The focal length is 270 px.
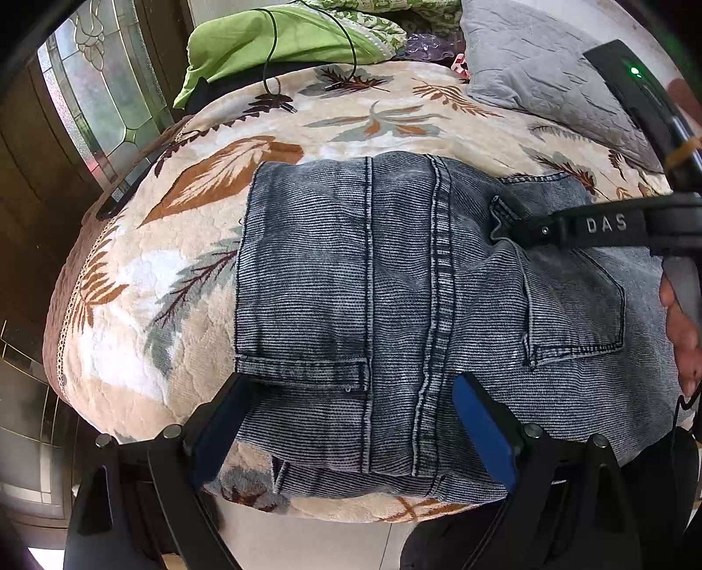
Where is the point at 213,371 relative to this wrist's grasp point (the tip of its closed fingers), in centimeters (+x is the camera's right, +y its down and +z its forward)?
(-7.6, 0.4, 0.4)

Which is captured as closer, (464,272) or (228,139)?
(464,272)

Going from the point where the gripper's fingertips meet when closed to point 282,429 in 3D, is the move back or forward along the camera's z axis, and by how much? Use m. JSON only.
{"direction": "back", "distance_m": 0.030}

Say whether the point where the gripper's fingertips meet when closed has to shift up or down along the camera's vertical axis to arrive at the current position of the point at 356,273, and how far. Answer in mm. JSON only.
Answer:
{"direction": "up", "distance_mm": 47}

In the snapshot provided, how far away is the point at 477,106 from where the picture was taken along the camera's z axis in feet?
1.05

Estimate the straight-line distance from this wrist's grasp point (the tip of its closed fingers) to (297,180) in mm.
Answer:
104

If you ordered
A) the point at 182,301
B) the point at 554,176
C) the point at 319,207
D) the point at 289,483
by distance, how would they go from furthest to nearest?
the point at 554,176
the point at 182,301
the point at 319,207
the point at 289,483

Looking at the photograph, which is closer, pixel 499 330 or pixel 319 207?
pixel 499 330

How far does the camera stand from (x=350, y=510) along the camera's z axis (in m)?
0.12

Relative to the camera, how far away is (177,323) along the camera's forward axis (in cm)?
14.5

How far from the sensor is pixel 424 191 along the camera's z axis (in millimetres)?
124

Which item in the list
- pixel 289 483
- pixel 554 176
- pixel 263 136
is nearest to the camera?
pixel 289 483

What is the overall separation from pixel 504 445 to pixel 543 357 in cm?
5.6

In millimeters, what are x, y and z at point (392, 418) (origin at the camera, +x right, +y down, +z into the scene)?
(17, 46, 97)

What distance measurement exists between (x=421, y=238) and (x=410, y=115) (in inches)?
10.46

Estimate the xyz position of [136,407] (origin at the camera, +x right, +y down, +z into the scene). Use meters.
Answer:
(-0.143, 0.071, 0.127)

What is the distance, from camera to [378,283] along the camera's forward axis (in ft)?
0.37

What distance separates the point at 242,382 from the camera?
100mm

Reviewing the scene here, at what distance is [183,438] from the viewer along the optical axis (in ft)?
0.20

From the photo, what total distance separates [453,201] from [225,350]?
5.77 inches

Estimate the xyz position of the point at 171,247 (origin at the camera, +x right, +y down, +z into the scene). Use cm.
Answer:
(-13.8, -4.1, 17.3)

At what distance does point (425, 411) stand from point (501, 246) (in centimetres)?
8.4

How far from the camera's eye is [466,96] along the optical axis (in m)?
0.35

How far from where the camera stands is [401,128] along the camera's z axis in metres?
0.26

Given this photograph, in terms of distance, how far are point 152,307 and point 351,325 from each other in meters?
0.14

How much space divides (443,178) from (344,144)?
148 millimetres

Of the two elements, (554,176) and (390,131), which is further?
(390,131)
